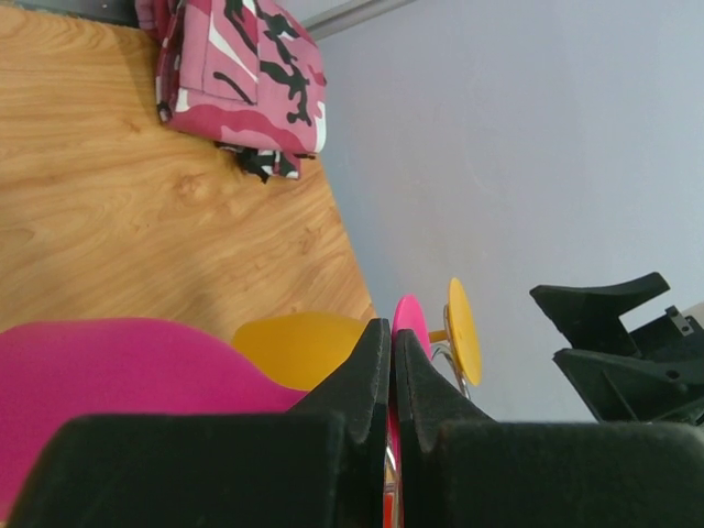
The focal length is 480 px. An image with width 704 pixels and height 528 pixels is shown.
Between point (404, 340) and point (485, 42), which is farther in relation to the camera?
point (485, 42)

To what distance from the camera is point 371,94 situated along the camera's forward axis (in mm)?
817

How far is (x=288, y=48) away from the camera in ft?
1.925

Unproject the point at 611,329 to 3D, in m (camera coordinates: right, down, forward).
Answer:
(0.235, 0.059, 0.410)

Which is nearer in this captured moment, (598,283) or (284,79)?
(284,79)

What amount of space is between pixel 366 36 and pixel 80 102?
20.74 inches

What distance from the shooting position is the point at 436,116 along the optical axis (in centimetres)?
79.9

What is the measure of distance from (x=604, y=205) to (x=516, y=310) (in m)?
0.247

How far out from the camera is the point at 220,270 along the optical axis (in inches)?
19.39

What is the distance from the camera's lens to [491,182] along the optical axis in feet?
2.664

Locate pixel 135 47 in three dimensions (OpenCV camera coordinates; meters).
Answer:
(-0.199, -0.200, 0.456)

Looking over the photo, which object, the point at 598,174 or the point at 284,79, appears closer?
the point at 284,79

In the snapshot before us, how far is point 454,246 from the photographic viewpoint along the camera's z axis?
2.858 feet

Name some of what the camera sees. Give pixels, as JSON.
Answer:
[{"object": "pink bowl", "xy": [85, 396]}]

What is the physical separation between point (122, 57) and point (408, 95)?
0.480 meters

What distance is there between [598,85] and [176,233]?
659mm

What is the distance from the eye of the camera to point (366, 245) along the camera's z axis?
3.012 ft

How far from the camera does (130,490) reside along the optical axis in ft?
0.103
